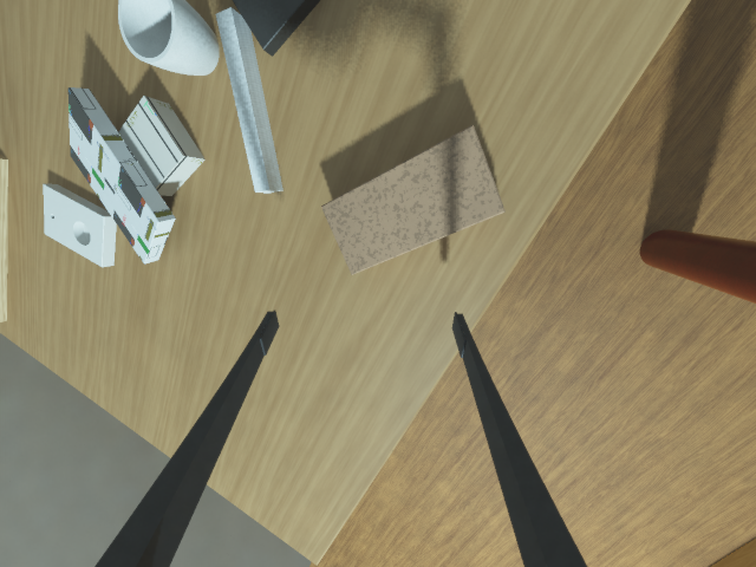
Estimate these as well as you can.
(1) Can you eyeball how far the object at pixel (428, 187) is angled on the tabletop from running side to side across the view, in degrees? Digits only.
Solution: 25
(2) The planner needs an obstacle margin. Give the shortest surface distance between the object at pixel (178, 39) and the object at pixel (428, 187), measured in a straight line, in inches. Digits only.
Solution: 5
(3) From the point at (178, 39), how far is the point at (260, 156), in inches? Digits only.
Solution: 3
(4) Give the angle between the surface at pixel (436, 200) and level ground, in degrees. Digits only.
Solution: 0
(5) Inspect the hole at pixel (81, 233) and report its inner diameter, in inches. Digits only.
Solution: 1
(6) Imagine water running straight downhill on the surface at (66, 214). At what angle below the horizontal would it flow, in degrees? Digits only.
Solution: 0
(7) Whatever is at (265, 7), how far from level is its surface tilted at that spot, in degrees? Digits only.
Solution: 0
